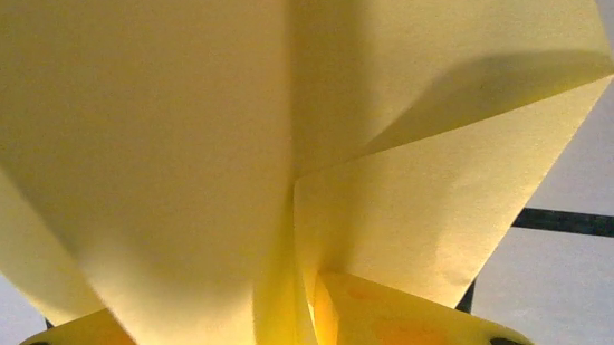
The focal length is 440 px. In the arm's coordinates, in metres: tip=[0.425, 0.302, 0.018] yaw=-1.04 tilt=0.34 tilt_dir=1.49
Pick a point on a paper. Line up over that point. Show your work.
Paper: pixel (421, 111)
Where the gripper would land: (266, 295)
Offset right in the image ≈ 0.027 m
Offset up in the image ≈ 0.041 m
Image right, in the arm's axes = (cos(yaw), sin(yaw)) = (cos(-1.04), sin(-1.04)) = (0.506, -0.862)
Image up, in the arm's axes = (-sin(yaw), cos(yaw)) = (0.862, 0.506)
Move = offset right × image right + offset up × image up = 0.027 × (0.506, -0.862) + 0.041 × (0.862, 0.506) = (0.049, -0.003) m
New position = tip + move = (0.425, 0.302) + (0.049, -0.003) = (0.474, 0.299) m
Distance to move = √(0.049² + (-0.003)²) = 0.049 m
Lined up before moving (within 0.02 m)? 0.049 ≥ 0.02, so no
